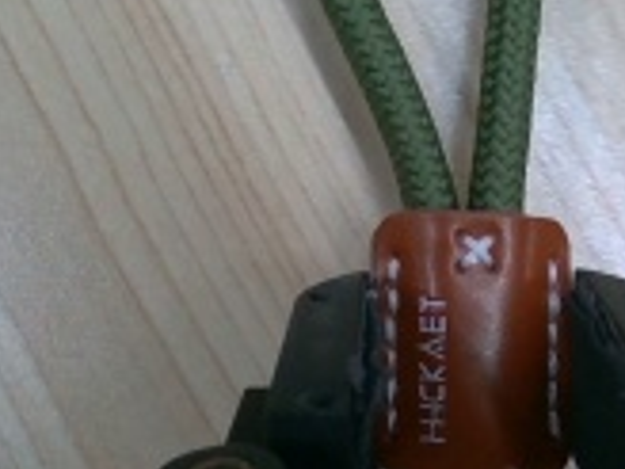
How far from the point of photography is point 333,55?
0.122 m

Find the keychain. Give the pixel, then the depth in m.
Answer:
(470, 360), 0.084 m

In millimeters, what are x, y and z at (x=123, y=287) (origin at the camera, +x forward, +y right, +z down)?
(122, -27, 8)

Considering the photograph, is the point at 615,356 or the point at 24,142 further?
the point at 24,142

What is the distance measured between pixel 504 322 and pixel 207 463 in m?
0.033

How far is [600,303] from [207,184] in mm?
60

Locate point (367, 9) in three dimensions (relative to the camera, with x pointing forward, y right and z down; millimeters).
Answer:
(94, 6, -25)

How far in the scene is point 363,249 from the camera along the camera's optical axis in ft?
0.389

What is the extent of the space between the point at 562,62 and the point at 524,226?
0.143ft

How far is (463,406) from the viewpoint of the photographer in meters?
0.083

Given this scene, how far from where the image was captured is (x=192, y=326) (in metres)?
0.120

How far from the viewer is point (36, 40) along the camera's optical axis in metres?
0.126

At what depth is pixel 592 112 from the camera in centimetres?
11.7

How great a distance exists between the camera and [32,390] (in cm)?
12.2

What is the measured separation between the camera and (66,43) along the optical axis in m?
0.126

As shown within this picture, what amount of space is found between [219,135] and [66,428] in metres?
0.047

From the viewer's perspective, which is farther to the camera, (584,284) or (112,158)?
(112,158)
